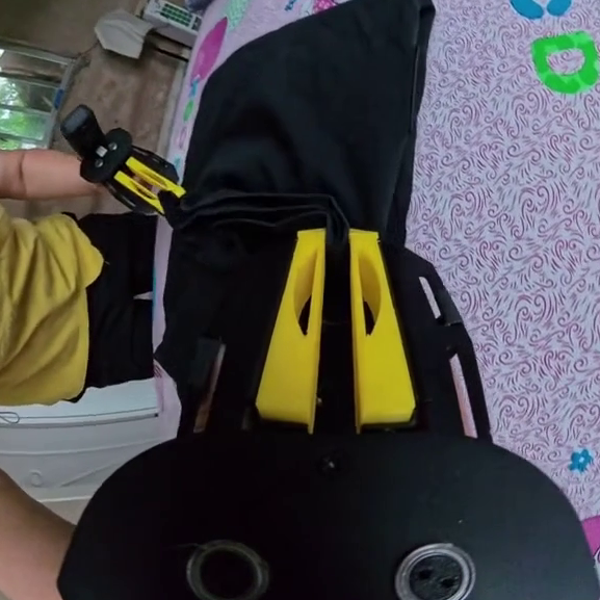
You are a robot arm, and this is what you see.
<question>So how far away from us is pixel [550, 57] in this picture in centimetres? Use a full sentence.</question>
<answer>The z-distance from the camera to pixel [550, 57] is 9.1 centimetres.</answer>
<question>Give me the range from the camera to pixel [418, 240]. Measure in centimetres. Use a full sentence.</question>
<answer>From the viewpoint of this photo, pixel [418, 240] is 18.0 centimetres away.</answer>
<question>I wonder if pixel [446, 94] is further away from the camera than pixel [538, 227]. Reply YES or NO.</question>
<answer>YES</answer>
<question>In this image, which is closer: pixel [387, 327] or pixel [585, 222]? Use a full sentence.</question>
<answer>The nearer to the camera, of pixel [387, 327] and pixel [585, 222], is pixel [387, 327].</answer>
